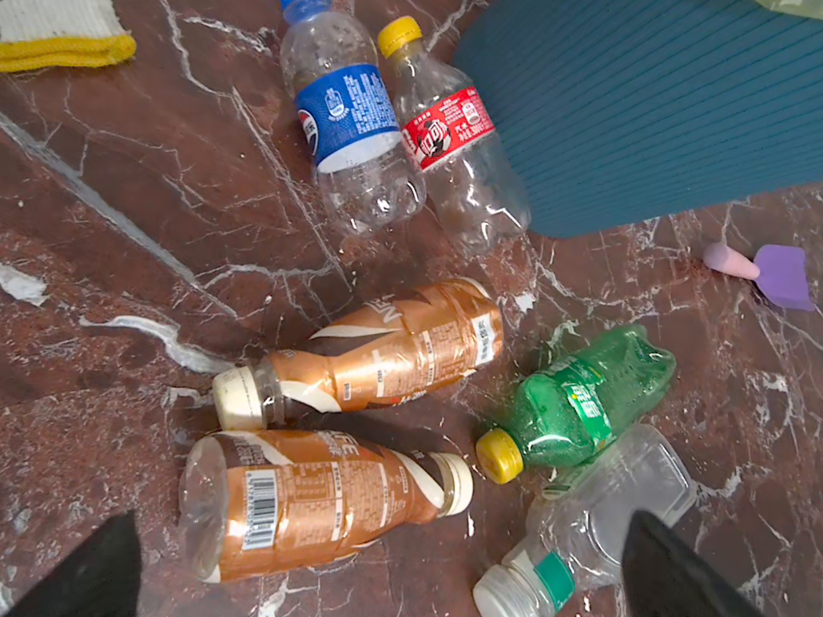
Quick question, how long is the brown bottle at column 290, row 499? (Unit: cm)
16.1 centimeters
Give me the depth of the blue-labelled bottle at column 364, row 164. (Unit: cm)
31.2 centimeters
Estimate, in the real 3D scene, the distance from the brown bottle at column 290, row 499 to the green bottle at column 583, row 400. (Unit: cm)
21.4 centimeters
